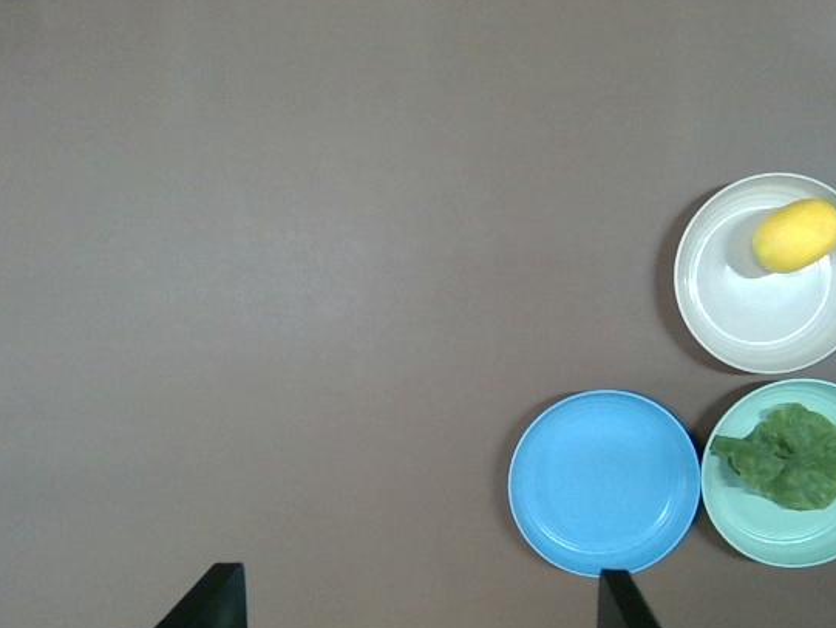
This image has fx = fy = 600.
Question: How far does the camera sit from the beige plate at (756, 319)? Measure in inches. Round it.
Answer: Approx. 24 inches.

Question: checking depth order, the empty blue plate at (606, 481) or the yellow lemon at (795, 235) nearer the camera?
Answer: The yellow lemon.

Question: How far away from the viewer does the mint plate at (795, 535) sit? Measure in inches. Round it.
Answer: Approx. 25 inches.

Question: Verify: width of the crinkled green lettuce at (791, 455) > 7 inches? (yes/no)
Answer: No.

